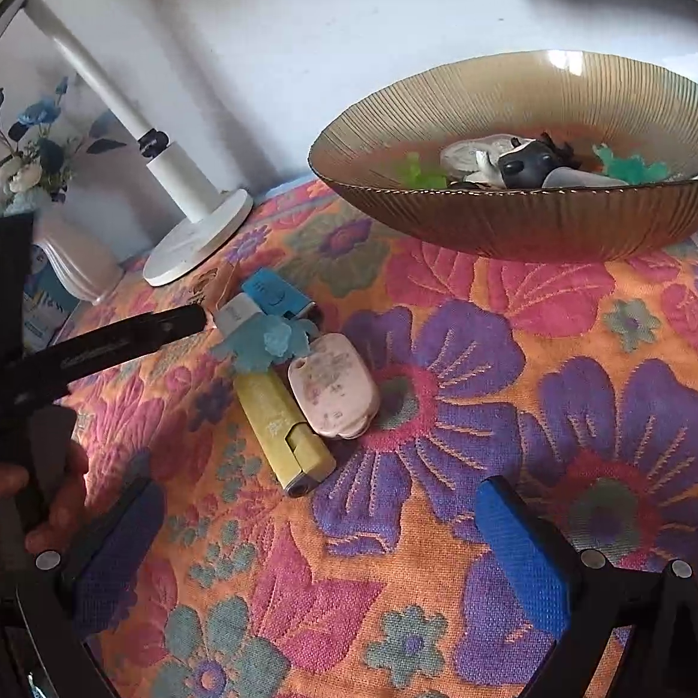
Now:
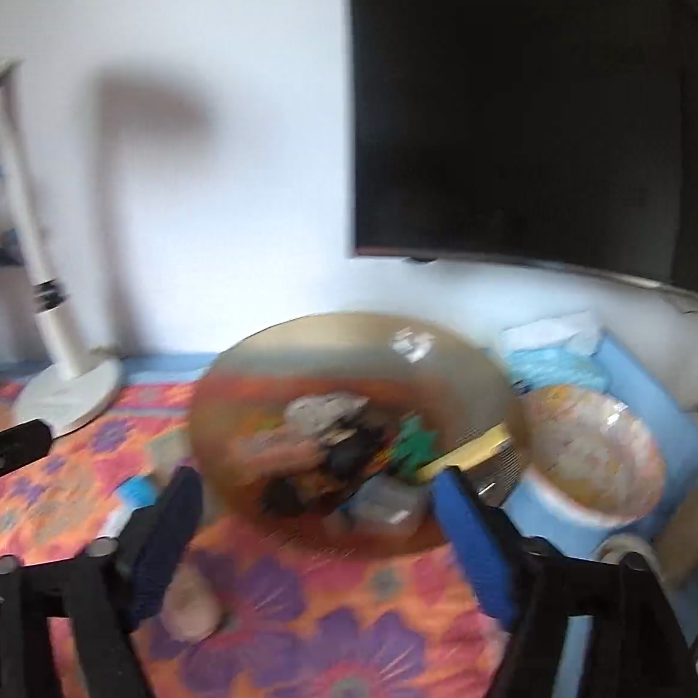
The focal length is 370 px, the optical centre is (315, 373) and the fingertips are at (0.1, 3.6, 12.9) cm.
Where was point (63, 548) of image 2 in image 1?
[184, 368]
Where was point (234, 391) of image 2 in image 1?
[378, 146]
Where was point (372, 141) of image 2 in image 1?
out of view
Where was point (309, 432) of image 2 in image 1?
[480, 165]
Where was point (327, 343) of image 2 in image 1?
[468, 94]
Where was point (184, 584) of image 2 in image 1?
[329, 356]
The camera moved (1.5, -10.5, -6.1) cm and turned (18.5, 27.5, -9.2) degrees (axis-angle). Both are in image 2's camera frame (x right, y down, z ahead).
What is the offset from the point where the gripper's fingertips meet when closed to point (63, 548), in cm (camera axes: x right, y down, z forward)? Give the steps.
Match in image 1: (184, 368)
Lens distortion: too large to triangulate
Estimated depth ≈ 23.3 cm
Right of the camera ≈ -21.3 cm
Down from the camera ≈ 14.8 cm
From the fingertips = (right, down, depth) − fingertips = (-21.3, 14.8, 23.3) − (0.1, 3.6, 12.9) = (-21.4, 11.2, 10.4) cm
Between the fingers? no
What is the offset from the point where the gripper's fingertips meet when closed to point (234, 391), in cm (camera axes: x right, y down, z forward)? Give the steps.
Match in image 1: (378, 146)
Lens distortion: too large to triangulate
Estimated depth ≈ 33.5 cm
Right of the camera ≈ -7.5 cm
Down from the camera ≈ 1.6 cm
From the fingertips = (right, down, depth) − fingertips = (-7.5, 1.6, 33.5) − (0.1, 3.6, 12.9) = (-7.6, -2.0, 20.6) cm
Between the fingers? no
